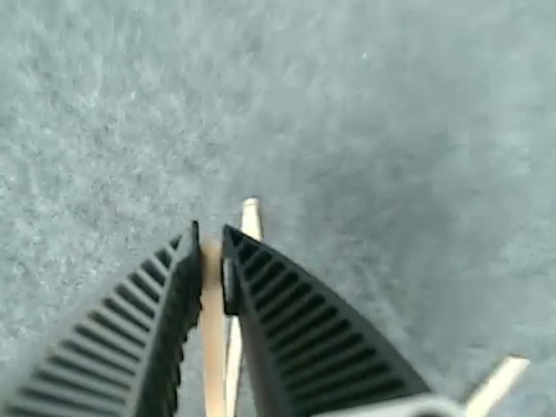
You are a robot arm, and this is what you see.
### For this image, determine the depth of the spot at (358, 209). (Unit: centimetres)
27.9 cm

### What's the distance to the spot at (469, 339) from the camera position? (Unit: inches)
12.0 in

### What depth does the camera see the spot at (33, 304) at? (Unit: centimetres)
24.5 cm

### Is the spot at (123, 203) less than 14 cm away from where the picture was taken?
nope

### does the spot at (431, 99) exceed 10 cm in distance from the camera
yep

